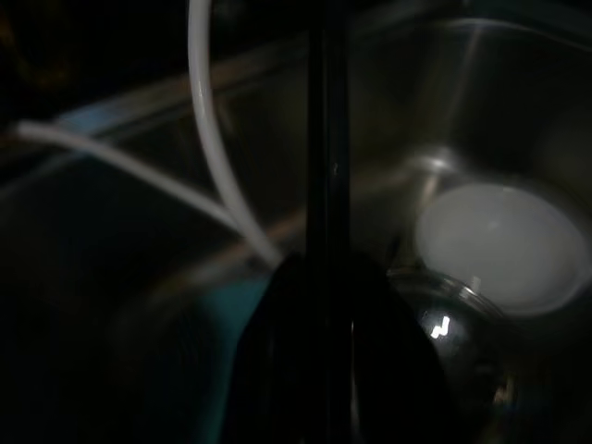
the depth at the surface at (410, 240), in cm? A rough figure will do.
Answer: 42
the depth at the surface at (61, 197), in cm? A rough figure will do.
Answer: 27
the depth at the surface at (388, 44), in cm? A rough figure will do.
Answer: 36
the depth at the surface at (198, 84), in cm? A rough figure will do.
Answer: 18
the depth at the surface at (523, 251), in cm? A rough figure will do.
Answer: 38
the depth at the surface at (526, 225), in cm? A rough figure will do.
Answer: 39
